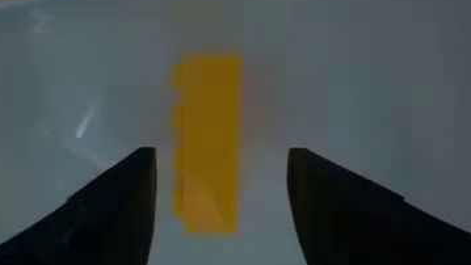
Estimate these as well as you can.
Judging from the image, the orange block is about 6.4 cm long.
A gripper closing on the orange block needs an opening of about 2.3 cm.
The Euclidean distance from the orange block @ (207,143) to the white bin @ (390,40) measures 9.0 cm.
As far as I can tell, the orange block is 14.9 cm from the camera.
